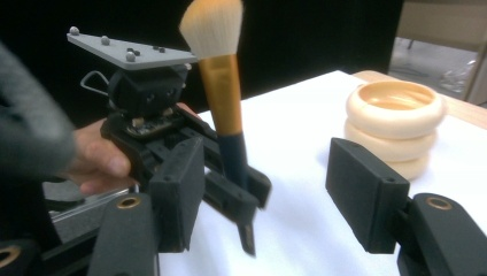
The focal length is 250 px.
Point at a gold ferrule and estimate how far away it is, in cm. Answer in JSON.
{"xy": [218, 67], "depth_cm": 13.8}
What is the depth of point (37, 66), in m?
0.706
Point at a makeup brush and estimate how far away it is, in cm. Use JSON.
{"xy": [214, 45], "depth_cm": 13.2}
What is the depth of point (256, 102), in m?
0.534
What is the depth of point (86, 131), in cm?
20.5
